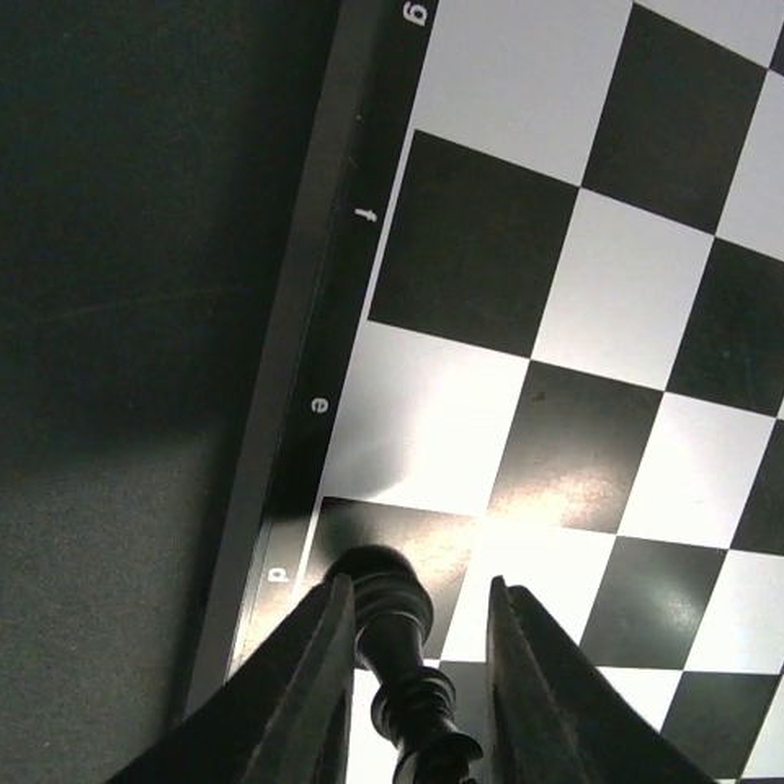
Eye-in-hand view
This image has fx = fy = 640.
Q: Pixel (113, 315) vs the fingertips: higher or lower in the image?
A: higher
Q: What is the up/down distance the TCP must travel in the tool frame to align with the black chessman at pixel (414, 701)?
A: 0.3 inches down
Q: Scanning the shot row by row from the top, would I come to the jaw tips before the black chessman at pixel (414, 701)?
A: yes
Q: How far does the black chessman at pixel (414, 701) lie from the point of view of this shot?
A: 3.6 inches
